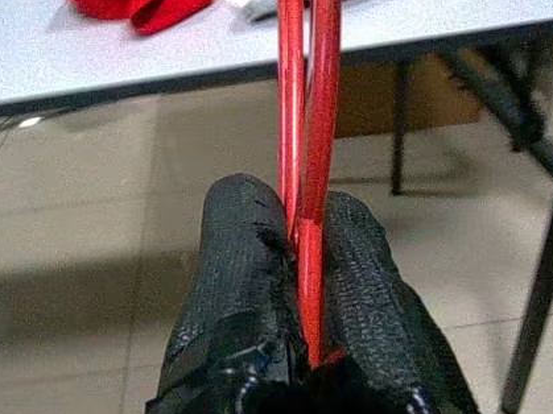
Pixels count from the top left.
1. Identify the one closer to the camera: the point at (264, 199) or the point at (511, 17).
The point at (264, 199)
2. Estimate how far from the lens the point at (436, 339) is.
Roughly 6.4 centimeters
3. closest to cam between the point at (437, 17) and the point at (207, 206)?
The point at (207, 206)
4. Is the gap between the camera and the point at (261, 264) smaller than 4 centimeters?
No
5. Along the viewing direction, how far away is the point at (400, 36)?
Roughly 42.8 centimeters
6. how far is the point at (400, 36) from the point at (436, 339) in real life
Roughly 40.3 centimeters
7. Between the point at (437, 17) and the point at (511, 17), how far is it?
Roughly 5.8 centimeters
